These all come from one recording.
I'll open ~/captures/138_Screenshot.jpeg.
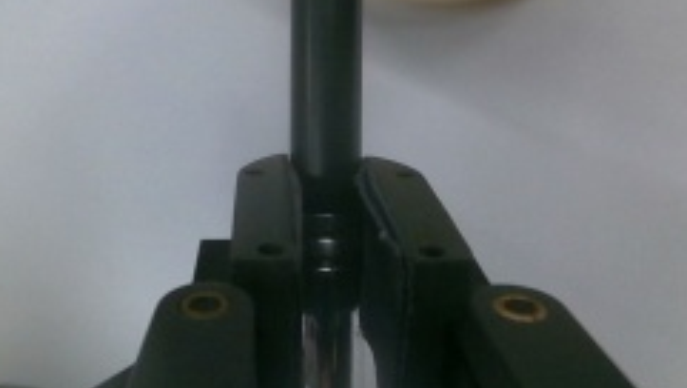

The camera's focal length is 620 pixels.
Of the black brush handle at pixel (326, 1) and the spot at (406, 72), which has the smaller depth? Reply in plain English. Of the spot at (406, 72) and the black brush handle at pixel (326, 1), the one nearer the lens is the black brush handle at pixel (326, 1).
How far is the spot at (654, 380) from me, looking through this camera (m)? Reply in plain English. The spot at (654, 380) sits 0.163 metres from the camera.
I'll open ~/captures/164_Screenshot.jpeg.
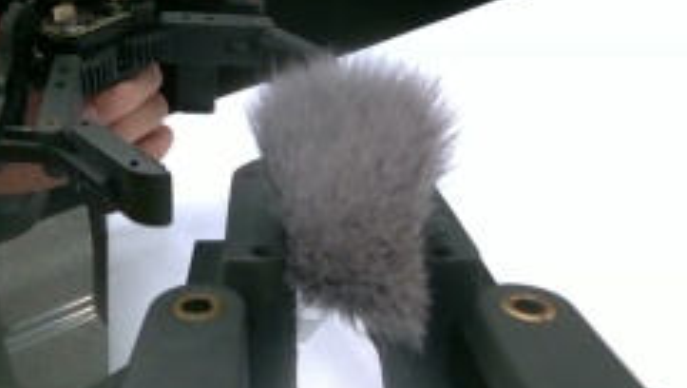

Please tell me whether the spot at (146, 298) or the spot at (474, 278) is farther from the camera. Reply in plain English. Of the pair the spot at (146, 298) and the spot at (474, 278), the one farther out is the spot at (146, 298).
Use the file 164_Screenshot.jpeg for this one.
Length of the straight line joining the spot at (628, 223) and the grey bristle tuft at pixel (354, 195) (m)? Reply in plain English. The direct distance between the spot at (628, 223) and the grey bristle tuft at pixel (354, 195) works out to 0.273 metres.
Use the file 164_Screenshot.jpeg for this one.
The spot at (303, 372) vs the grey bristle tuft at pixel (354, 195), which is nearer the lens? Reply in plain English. Weighing the spot at (303, 372) against the grey bristle tuft at pixel (354, 195) for camera distance, the nearer is the grey bristle tuft at pixel (354, 195).
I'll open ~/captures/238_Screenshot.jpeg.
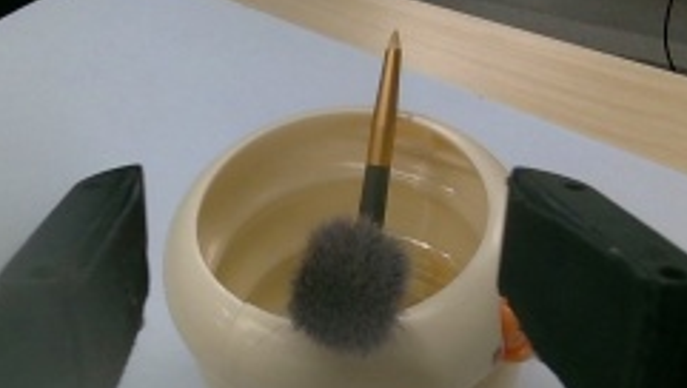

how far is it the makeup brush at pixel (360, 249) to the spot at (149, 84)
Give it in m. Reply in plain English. In the real scene, the makeup brush at pixel (360, 249) and the spot at (149, 84) are separated by 0.320 metres, point to point.
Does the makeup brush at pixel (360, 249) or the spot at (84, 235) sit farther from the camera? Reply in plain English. Ranking the makeup brush at pixel (360, 249) and the spot at (84, 235) by depth, the farther comes out as the makeup brush at pixel (360, 249).
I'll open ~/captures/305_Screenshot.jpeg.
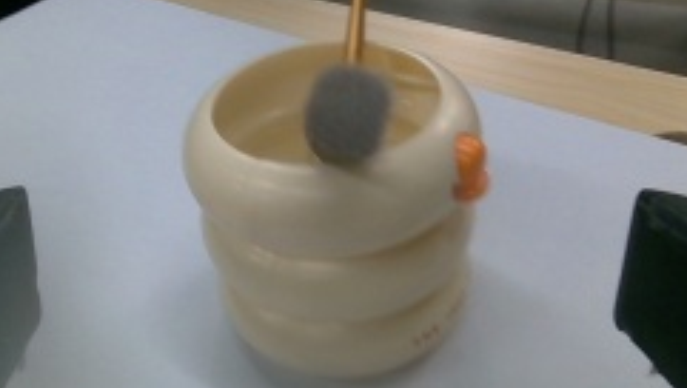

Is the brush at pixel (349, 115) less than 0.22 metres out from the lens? yes
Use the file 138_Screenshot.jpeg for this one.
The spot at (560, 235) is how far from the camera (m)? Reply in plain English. Looking through the camera, the spot at (560, 235) is about 0.179 metres away.
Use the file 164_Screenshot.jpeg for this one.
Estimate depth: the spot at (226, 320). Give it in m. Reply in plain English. The estimated depth of the spot at (226, 320) from the camera is 0.069 metres.
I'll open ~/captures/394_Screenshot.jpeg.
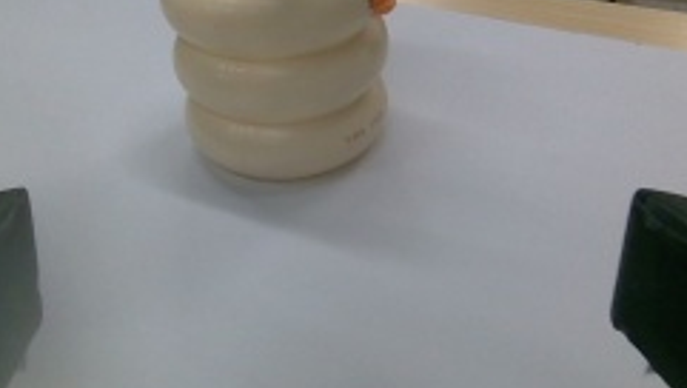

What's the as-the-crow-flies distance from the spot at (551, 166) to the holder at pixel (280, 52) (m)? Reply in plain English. The 3D distance between the spot at (551, 166) and the holder at pixel (280, 52) comes to 0.140 metres.
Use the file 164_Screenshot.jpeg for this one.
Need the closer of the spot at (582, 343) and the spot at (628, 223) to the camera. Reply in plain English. Of the spot at (582, 343) and the spot at (628, 223), nearest the camera position is the spot at (582, 343).
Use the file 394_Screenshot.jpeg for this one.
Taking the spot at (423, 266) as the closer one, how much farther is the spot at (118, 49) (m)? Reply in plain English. The depth gap between the spot at (423, 266) and the farther spot at (118, 49) is 0.157 metres.
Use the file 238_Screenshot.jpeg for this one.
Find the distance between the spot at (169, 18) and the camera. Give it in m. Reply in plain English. The range from the camera to the spot at (169, 18) is 0.458 metres.
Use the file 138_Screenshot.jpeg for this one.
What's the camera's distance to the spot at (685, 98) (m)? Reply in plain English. Measured from the camera, the spot at (685, 98) is 0.188 metres away.
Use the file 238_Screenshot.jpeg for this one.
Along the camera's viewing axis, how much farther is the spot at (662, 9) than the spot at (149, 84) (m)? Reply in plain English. How much farther the spot at (662, 9) is than the spot at (149, 84) from the camera: 1.151 metres.
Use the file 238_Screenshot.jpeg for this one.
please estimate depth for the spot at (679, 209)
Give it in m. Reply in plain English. The z-distance from the camera to the spot at (679, 209) is 0.285 metres.
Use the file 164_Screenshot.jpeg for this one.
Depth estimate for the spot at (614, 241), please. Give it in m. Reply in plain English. The camera depth at the spot at (614, 241) is 0.309 metres.
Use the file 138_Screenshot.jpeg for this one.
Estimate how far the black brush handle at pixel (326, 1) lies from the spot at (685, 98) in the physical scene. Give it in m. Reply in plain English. The real-world distance between the spot at (685, 98) and the black brush handle at pixel (326, 1) is approximately 0.141 metres.
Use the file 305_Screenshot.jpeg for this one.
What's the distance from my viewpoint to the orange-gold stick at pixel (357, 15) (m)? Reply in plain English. In camera coordinates, the orange-gold stick at pixel (357, 15) has a depth of 0.232 metres.
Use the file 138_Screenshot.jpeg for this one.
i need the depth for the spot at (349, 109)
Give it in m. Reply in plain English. The distance from the camera to the spot at (349, 109) is 0.091 metres.
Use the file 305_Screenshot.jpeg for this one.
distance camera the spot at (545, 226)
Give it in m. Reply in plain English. The camera depth at the spot at (545, 226) is 0.296 metres.
